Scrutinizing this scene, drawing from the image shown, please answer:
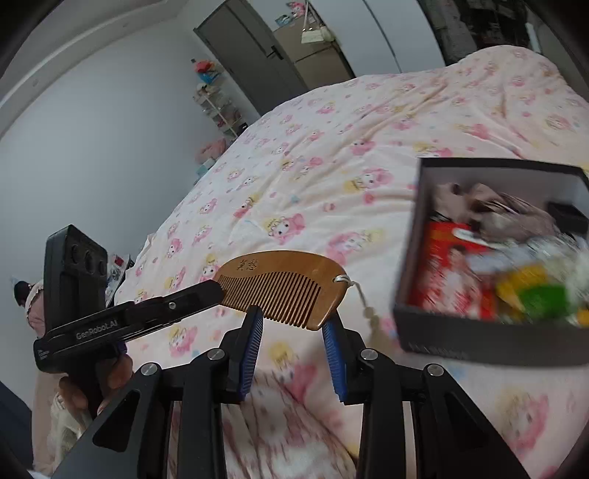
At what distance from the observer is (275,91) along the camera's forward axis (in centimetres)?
221.2

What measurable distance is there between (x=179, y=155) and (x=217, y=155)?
408 millimetres

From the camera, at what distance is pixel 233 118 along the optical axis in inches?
86.96

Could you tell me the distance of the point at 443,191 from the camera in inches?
10.41

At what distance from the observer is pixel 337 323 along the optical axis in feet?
0.334

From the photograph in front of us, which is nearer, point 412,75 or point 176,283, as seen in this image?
point 176,283

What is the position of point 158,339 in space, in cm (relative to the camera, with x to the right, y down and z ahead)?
(-33.2, 21.8, 46.3)

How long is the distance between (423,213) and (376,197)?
0.147m

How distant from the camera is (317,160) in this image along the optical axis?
549 mm

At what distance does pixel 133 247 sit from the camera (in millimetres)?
1747

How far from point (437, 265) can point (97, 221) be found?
90.12 inches

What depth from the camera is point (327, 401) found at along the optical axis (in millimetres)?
210

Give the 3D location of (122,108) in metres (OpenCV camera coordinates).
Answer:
(-1.659, -1.403, 1.415)

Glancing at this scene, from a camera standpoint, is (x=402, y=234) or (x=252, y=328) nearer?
(x=252, y=328)

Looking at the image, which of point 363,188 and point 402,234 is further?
point 363,188

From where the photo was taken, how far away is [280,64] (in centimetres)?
185.9

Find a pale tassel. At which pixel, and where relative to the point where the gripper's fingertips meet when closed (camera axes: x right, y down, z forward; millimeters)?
(366, 311), offset (92, 38, 137)

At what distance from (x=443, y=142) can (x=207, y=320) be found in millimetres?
623
